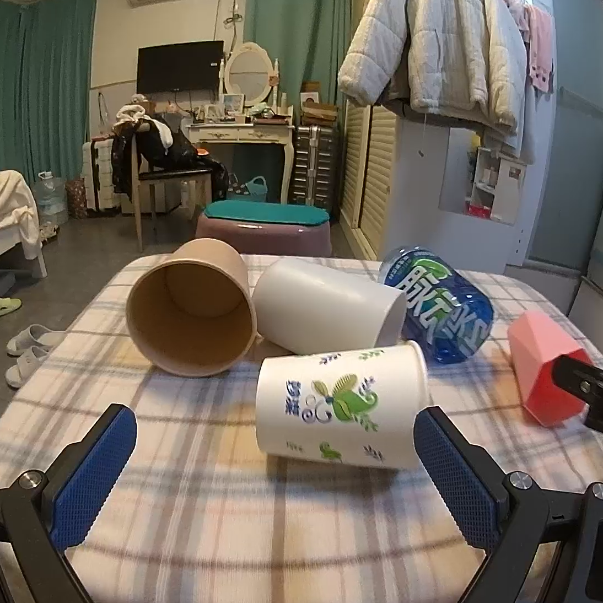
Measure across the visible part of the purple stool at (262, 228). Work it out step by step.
Actual span ≈ 31.7 cm
Edges: (197, 224), (330, 233)
Span in the image = √((330 - 197)² + (233 - 224)²) = 133 px
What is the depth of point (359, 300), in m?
0.212
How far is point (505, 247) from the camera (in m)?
1.203
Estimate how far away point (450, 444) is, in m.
0.081
